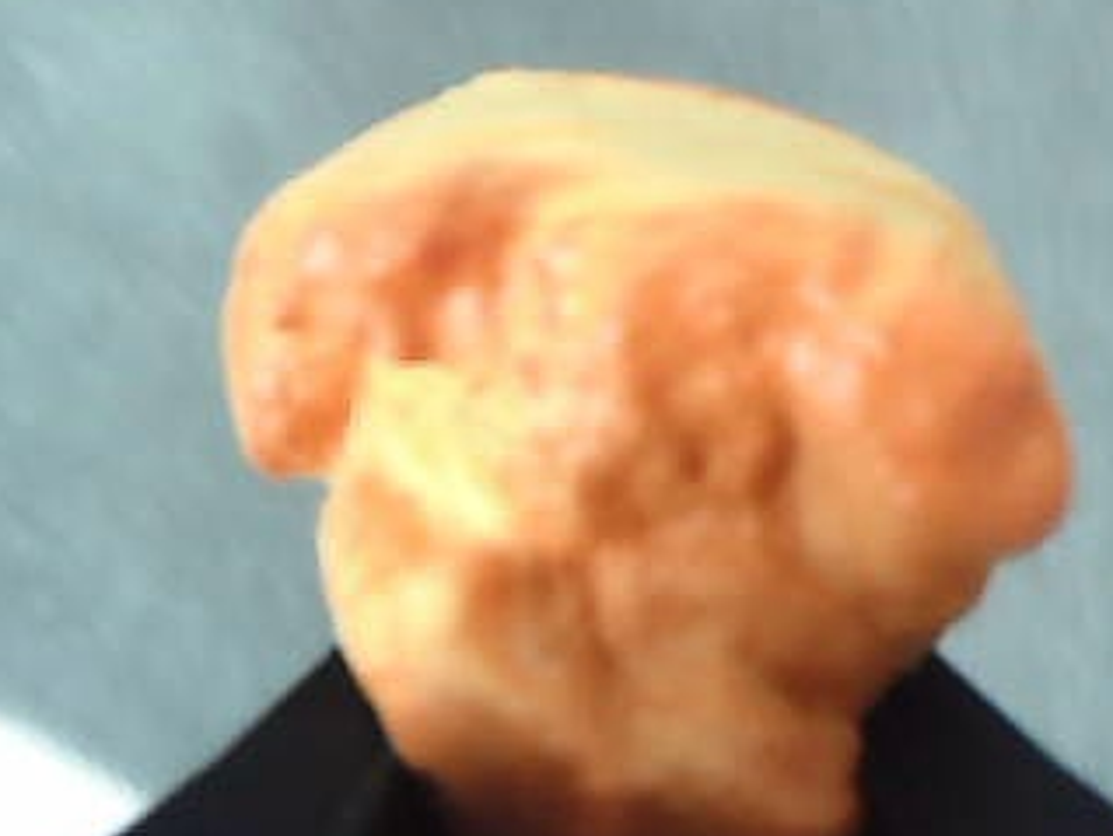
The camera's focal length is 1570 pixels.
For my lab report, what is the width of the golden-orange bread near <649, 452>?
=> 4 cm
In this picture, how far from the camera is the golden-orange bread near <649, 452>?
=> 8 cm
